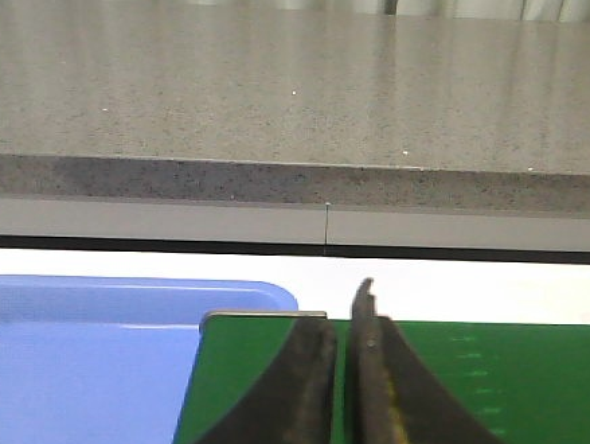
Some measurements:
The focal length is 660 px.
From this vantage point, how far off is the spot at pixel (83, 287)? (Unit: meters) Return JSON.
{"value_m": 0.526}
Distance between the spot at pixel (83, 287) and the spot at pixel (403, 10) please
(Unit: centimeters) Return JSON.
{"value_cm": 75.0}
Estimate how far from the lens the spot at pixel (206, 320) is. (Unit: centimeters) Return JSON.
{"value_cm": 42.6}
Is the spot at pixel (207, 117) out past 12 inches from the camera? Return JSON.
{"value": true}
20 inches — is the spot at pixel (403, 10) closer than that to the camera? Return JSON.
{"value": false}
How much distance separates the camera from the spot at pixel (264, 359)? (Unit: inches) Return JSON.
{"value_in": 15.6}
